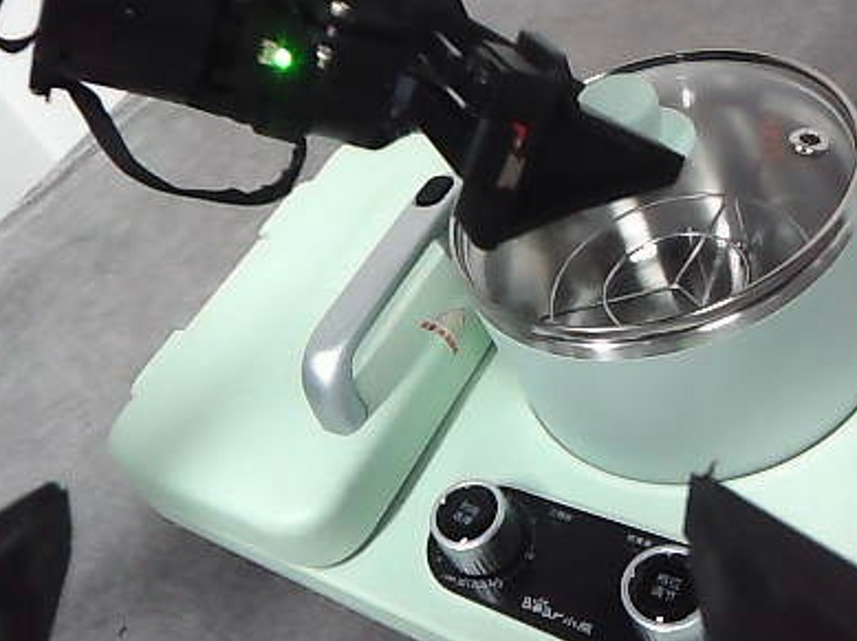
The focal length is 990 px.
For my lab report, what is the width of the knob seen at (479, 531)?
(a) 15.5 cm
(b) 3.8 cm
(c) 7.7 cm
(b)
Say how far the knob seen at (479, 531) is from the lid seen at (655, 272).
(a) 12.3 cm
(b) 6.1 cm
(a)
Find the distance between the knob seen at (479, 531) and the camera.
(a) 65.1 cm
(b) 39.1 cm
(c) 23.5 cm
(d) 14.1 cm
(b)
